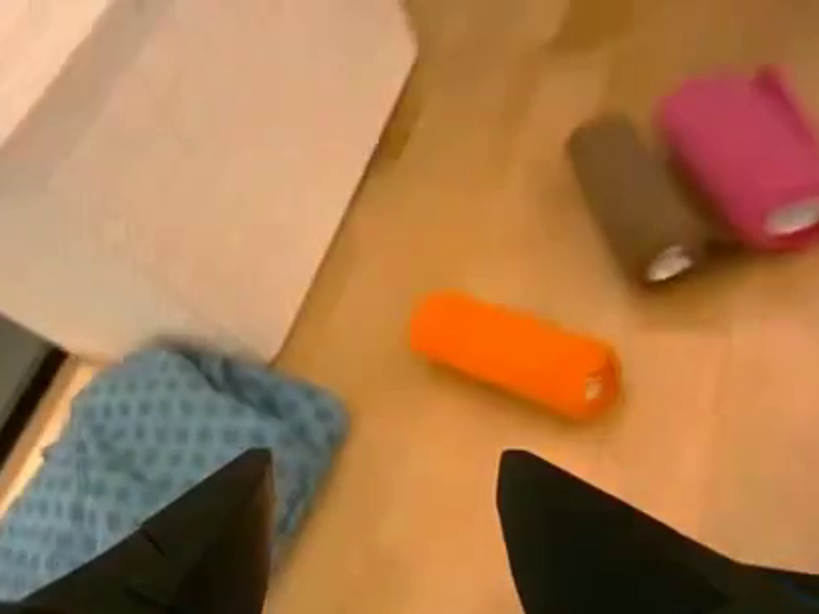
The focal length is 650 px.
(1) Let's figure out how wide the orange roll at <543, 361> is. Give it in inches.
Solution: roughly 1.4 in
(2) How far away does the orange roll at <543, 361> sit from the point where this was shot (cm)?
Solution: That's 28.9 cm.
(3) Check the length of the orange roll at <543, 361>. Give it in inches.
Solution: Probably 4.2 in.
